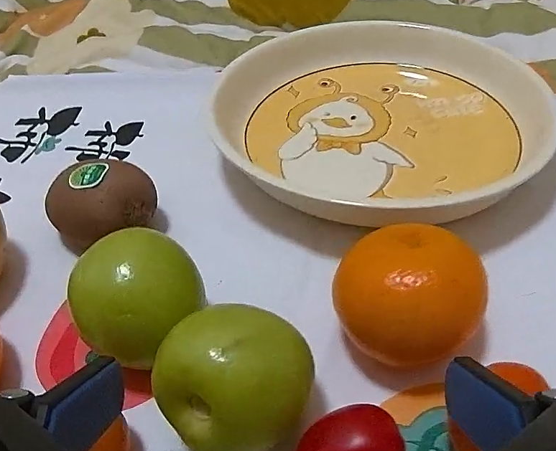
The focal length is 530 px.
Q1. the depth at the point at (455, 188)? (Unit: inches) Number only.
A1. 10.5

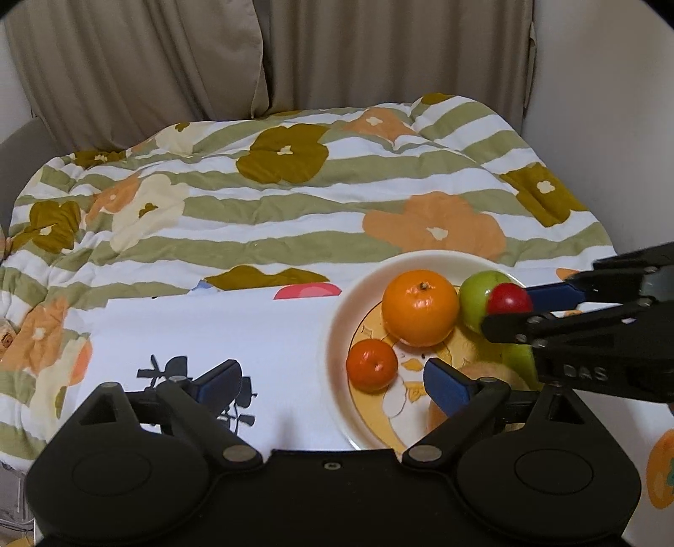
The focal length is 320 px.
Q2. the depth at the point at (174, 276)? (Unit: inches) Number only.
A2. 23.3

